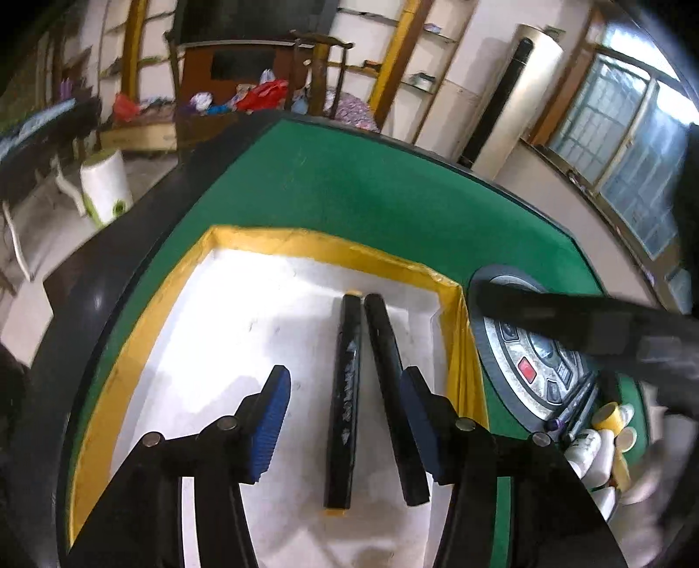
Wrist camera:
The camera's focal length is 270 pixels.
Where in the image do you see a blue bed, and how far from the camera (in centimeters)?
not found
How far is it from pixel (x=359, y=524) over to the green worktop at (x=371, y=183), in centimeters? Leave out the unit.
33.7
